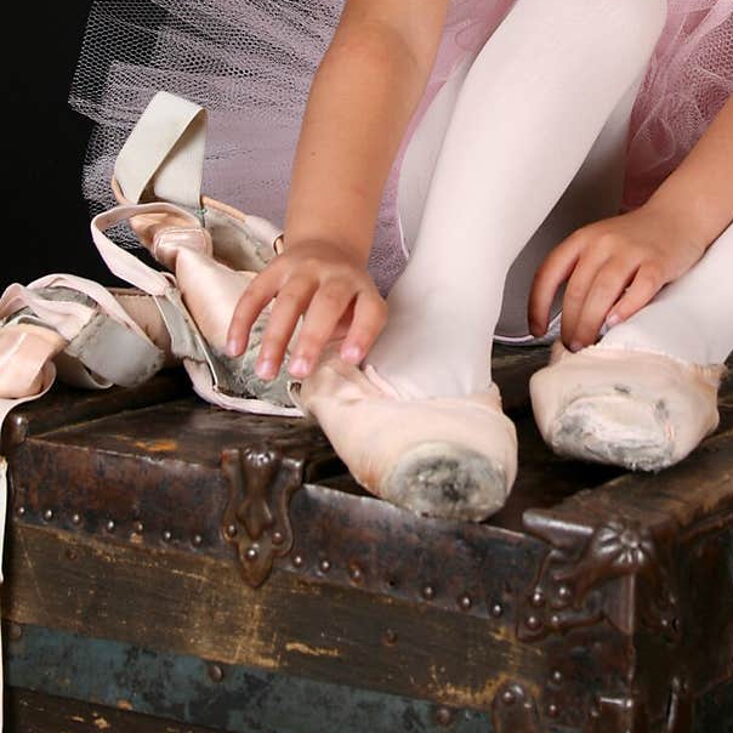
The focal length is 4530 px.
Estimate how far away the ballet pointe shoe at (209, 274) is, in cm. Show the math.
Edge pixels: (133, 126), (301, 413)
Actual size across the line of sight ≈ 18.4 cm
Size in pixels = sqrt((301 - 133)^2 + (413 - 126)^2) = 333 px
Distance from the camera = focal length * actual size / size in pixels = 4530 * 18.4 / 333 = 250.3 cm
